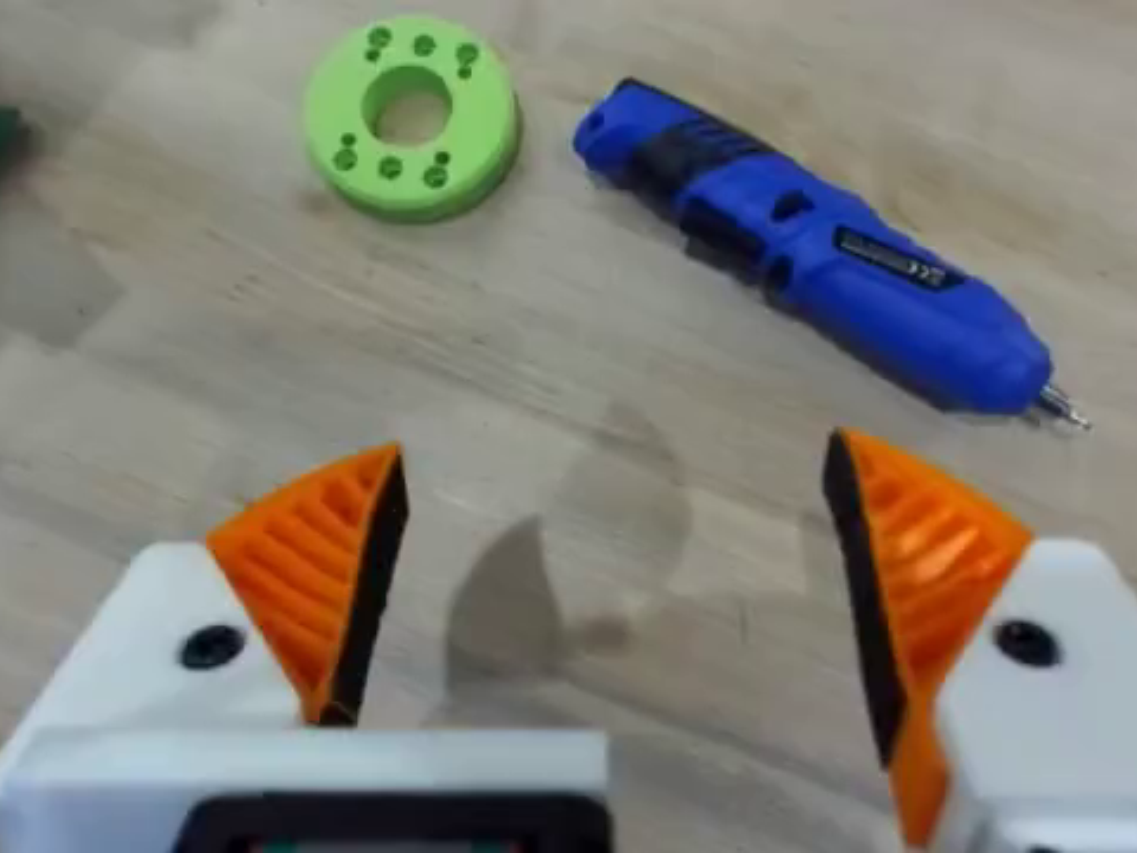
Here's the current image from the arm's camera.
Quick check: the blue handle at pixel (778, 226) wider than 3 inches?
no
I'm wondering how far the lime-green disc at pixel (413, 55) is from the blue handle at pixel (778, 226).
Approximately 6.8 inches.
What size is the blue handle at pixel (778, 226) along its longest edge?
It's 7.9 inches long.
